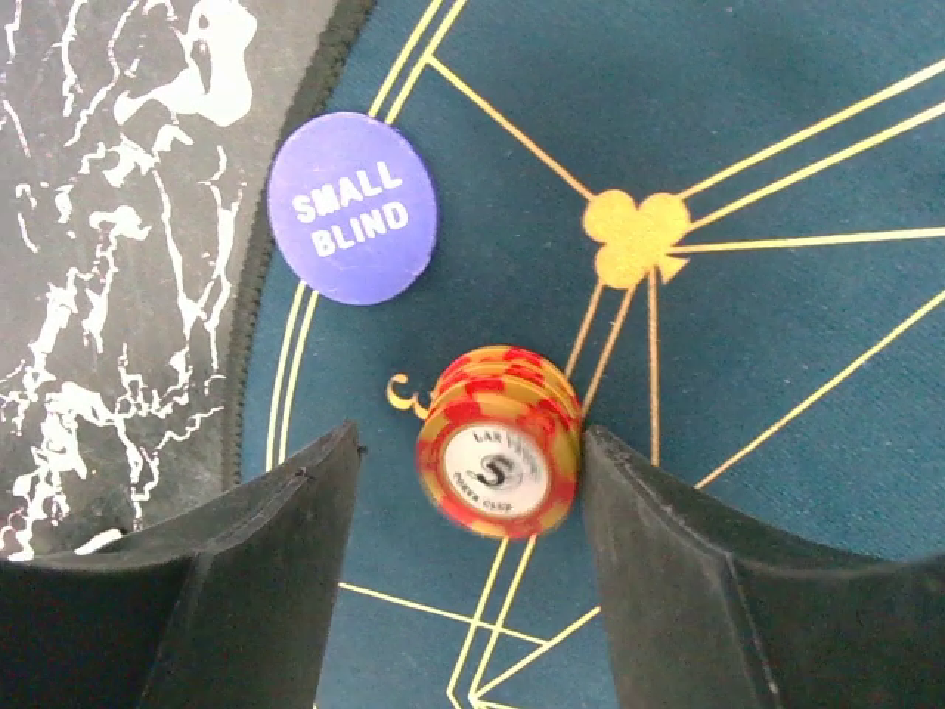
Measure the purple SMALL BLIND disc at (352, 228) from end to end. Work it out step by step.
Actual span ≈ 4.8 cm
Opposite edges: (352, 112), (352, 303)
Apparent span = 303 - 112 = 191 px
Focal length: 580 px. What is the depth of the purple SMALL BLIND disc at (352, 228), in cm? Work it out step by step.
Depth = focal length · actual span / apparent span = 580 · 4.8 / 191 = 14.6 cm
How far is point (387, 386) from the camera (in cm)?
16.6
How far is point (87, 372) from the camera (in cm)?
21.2
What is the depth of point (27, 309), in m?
0.21
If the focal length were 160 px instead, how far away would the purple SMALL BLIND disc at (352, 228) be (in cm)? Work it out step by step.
Depth = focal length · actual span / apparent span = 160 · 4.8 / 191 = 4.0 cm
